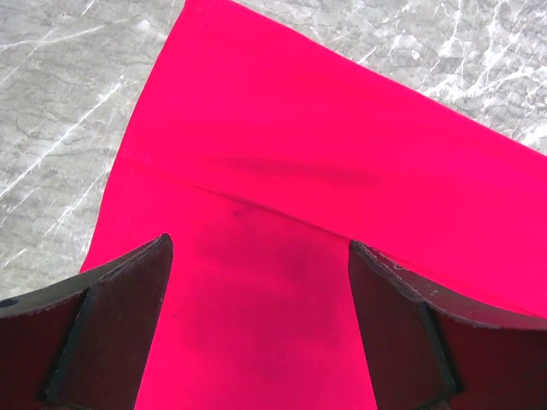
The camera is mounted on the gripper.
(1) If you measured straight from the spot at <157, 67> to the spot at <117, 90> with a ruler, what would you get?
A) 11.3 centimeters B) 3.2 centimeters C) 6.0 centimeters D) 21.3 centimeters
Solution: B) 3.2 centimeters
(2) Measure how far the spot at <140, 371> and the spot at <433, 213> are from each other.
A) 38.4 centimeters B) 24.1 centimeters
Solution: B) 24.1 centimeters
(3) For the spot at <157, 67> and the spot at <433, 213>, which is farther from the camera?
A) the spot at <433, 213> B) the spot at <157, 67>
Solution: A) the spot at <433, 213>
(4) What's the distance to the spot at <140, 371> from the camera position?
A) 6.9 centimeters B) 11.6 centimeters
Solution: B) 11.6 centimeters
